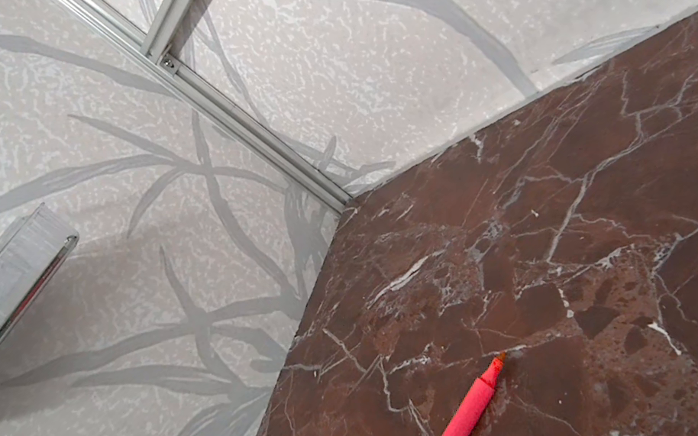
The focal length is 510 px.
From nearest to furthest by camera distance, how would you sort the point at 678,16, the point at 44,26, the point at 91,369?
the point at 678,16
the point at 91,369
the point at 44,26

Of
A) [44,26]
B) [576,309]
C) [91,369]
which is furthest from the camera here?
[44,26]

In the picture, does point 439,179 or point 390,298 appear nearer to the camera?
point 390,298

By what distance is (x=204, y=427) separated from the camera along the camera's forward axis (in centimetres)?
71.8

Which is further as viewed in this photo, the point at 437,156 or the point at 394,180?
the point at 394,180

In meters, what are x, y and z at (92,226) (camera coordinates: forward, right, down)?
(0.692, -0.357, 0.010)

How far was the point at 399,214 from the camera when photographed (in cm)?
70.2

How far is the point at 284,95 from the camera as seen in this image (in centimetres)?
78.2

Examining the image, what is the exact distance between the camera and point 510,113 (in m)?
0.611

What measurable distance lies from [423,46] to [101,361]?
1.829 ft

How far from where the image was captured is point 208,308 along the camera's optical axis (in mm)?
759

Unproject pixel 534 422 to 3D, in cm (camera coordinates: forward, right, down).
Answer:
(37.5, 12.6, 13.0)

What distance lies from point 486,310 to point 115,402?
1.590 feet

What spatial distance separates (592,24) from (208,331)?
1.994 feet

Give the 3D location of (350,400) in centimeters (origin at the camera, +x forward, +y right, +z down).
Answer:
(56.2, -0.1, 17.9)

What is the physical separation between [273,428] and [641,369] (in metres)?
0.454

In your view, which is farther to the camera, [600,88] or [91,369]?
[91,369]

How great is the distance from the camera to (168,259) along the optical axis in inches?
29.19

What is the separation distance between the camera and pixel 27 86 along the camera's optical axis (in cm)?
68.1

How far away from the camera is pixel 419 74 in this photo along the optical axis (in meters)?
0.668

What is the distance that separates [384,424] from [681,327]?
0.265 metres

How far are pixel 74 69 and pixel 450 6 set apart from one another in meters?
0.541

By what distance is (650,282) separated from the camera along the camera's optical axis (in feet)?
1.187
